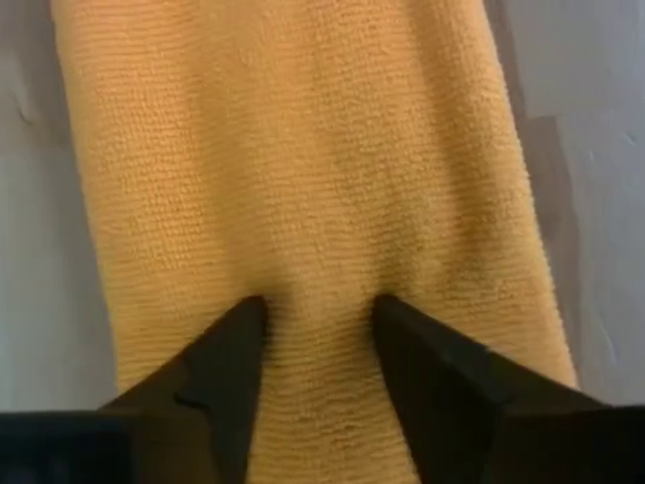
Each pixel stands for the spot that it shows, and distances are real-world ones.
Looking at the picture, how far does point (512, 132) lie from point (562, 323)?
47 millimetres

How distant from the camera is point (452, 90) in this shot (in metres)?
0.107

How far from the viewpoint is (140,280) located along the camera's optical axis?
10.4cm

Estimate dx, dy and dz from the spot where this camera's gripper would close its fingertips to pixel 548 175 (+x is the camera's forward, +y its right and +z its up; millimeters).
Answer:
(0, 53, 35)

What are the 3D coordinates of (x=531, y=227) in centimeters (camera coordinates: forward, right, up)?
(10.6, 4.9, 0.3)

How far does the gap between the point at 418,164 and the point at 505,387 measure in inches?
2.28

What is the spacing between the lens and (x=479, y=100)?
0.347ft

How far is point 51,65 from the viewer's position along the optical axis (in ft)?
0.371

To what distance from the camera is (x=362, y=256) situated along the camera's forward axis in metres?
0.107

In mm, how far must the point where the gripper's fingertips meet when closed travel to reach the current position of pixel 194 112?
63

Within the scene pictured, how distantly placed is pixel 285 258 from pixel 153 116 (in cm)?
4.9

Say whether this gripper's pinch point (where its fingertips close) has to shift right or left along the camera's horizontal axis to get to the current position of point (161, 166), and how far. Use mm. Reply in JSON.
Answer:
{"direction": "left", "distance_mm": 42}

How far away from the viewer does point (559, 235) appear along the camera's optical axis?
4.32 inches

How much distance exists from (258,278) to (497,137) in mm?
66

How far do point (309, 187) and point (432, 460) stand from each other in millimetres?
63

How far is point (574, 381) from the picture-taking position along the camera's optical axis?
0.343ft

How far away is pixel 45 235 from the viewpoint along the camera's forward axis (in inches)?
4.46

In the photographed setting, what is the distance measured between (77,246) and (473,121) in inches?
4.19

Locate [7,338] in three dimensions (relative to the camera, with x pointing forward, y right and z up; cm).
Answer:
(11.4, -8.8, -2.7)

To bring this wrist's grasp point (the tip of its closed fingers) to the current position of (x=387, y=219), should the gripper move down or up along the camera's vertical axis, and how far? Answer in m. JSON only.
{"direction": "up", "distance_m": 0.024}

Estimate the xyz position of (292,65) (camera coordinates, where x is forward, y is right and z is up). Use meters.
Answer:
(0.109, -0.008, 0.044)

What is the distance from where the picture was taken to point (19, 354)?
114 millimetres
